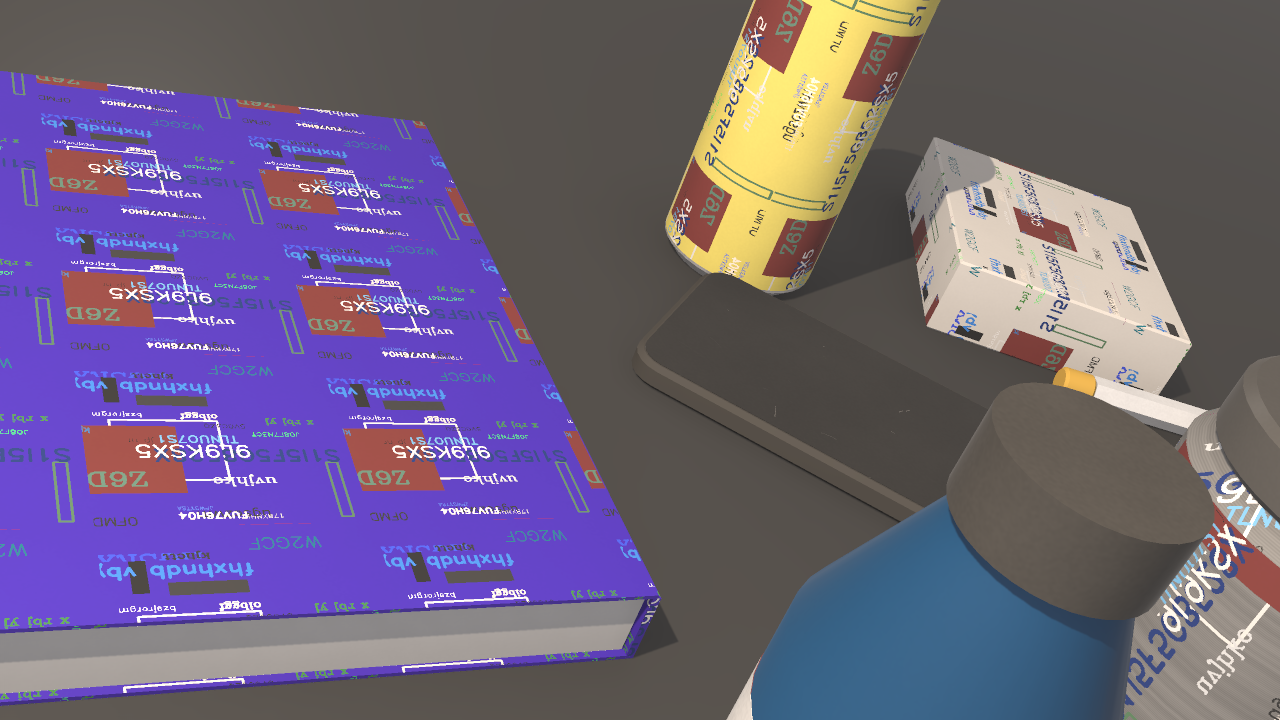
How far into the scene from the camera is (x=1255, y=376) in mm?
312

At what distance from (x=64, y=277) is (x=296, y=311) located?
2.10 inches

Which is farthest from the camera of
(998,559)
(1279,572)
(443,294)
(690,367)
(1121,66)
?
(1121,66)

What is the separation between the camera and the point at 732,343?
0.43 metres

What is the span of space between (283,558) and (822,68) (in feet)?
0.75

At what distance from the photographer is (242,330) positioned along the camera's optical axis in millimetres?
337

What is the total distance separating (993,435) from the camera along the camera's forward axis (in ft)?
0.57

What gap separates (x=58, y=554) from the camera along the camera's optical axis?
26.5 centimetres

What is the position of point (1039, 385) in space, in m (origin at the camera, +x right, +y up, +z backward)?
(0.053, -0.003, -0.188)

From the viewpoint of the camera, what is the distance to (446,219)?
0.41 meters

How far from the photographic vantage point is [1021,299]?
49.0 cm

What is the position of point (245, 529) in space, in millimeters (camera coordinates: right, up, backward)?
(-79, -34, -286)

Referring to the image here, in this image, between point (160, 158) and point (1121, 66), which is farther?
point (1121, 66)

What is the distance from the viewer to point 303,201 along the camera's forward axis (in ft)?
1.28

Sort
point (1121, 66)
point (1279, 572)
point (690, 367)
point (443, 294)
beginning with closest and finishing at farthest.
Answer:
point (1279, 572)
point (443, 294)
point (690, 367)
point (1121, 66)

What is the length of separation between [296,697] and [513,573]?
0.165ft

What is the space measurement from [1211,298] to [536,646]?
0.41 m

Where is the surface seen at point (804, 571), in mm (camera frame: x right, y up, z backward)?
(42, -55, -368)

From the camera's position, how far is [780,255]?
46.4 cm

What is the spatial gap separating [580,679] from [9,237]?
0.556ft

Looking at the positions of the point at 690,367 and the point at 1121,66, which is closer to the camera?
the point at 690,367

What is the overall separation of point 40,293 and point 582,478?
0.428ft
